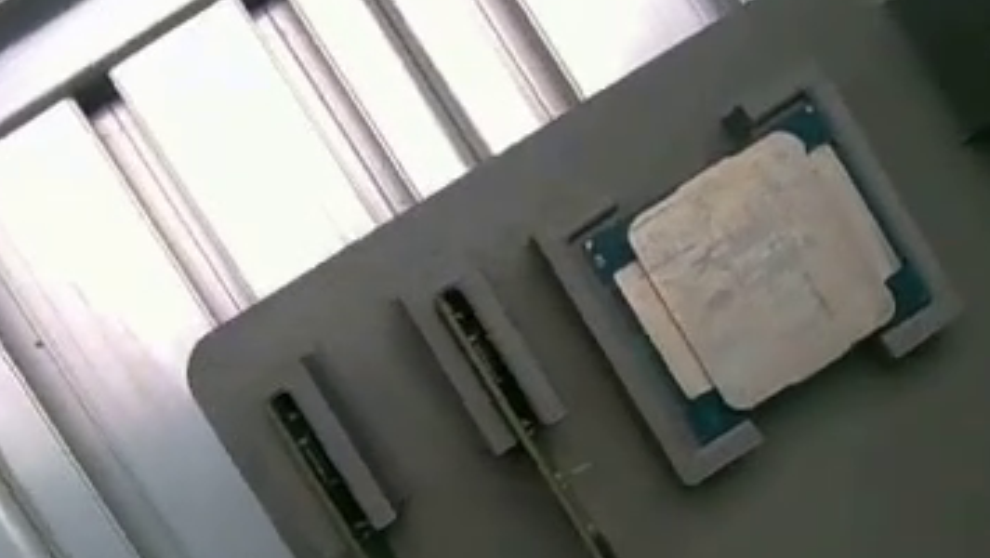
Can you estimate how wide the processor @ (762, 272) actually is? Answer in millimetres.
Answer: Somewhere near 52 mm.
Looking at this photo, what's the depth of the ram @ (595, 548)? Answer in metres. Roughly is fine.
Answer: Approximately 0.21 m.
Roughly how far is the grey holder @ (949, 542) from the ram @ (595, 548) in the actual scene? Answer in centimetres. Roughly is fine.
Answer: Estimated: 7 cm.
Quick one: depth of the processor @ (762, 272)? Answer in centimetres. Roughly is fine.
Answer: Maybe 21 cm.
